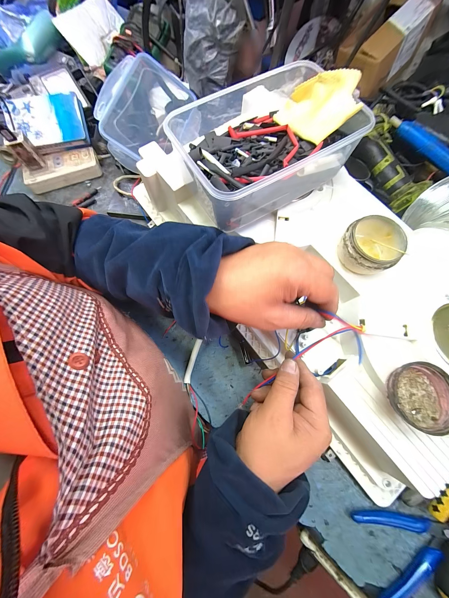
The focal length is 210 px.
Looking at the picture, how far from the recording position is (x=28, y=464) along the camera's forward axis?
140 mm

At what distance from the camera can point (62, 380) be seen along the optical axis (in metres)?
0.166

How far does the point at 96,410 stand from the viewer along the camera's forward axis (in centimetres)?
18.7

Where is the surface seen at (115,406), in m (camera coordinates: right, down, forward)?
(-0.100, 0.099, 0.194)

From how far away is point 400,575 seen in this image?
242 millimetres

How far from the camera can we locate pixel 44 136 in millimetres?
438

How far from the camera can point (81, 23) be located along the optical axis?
56.9cm

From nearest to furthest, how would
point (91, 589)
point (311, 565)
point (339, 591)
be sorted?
point (91, 589) → point (311, 565) → point (339, 591)

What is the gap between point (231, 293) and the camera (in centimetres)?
18.3

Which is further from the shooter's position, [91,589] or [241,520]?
[241,520]

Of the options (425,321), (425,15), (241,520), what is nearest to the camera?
(241,520)

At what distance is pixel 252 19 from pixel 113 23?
1.679 ft

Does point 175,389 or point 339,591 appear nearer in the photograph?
point 175,389

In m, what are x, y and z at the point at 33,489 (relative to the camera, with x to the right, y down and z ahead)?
(-0.122, 0.122, 0.135)

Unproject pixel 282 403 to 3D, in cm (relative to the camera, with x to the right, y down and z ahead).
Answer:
(5.7, 10.4, 21.1)

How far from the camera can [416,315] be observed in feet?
0.792

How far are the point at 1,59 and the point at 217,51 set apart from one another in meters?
0.643

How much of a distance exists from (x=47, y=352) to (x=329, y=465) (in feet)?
1.158

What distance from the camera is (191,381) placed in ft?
1.057

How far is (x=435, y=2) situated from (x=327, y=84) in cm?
38.2

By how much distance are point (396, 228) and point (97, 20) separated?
3.096 feet

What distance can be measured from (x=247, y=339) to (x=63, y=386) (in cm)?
22.0

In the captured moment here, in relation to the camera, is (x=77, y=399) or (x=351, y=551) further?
(x=351, y=551)
